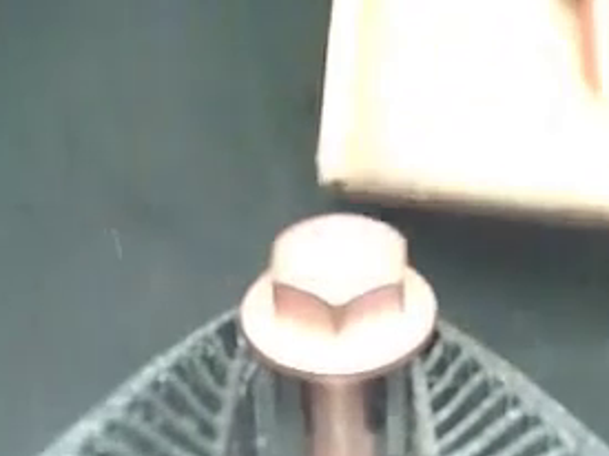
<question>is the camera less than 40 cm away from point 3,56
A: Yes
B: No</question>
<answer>A</answer>
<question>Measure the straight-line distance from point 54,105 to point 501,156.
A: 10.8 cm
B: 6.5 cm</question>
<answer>A</answer>
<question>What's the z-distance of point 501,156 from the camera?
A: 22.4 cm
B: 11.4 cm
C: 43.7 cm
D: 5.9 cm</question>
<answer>A</answer>
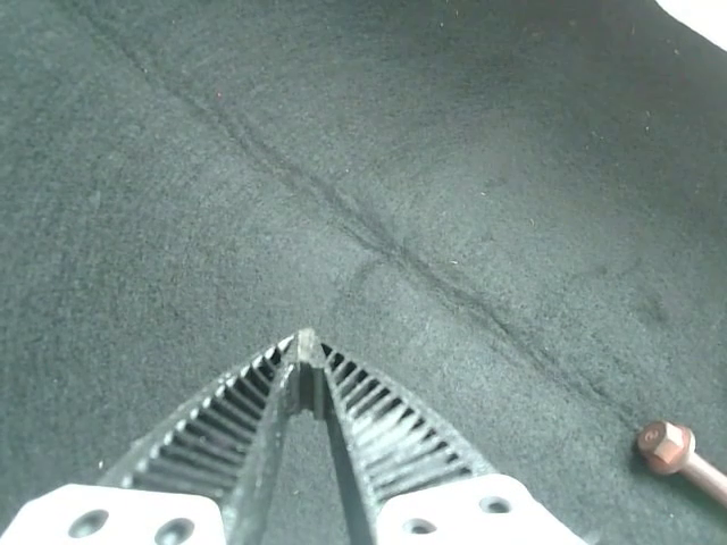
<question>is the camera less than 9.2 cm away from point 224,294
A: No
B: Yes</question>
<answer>A</answer>
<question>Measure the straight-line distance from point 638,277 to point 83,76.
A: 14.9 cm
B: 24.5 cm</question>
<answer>B</answer>
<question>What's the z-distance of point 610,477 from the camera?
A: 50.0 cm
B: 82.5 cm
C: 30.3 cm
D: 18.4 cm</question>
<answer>D</answer>
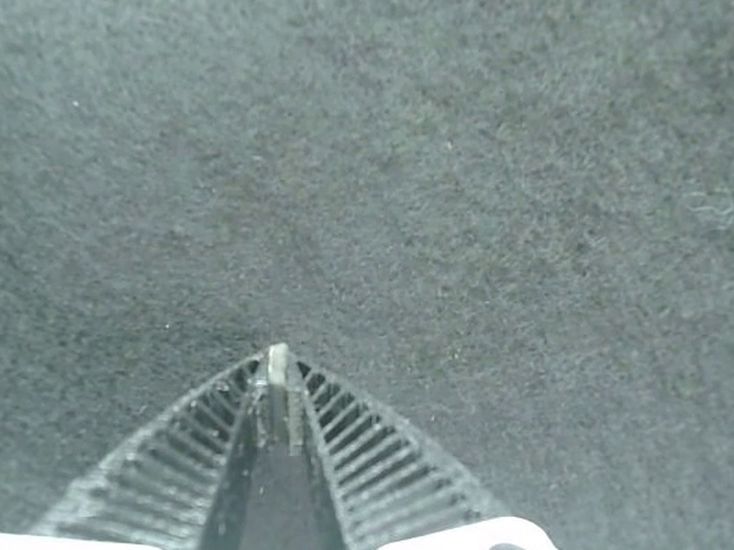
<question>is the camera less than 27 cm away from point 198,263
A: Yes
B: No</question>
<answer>A</answer>
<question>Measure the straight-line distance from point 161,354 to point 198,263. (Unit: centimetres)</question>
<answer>2.1 cm</answer>
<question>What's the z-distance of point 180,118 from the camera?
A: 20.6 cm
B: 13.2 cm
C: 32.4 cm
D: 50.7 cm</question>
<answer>B</answer>
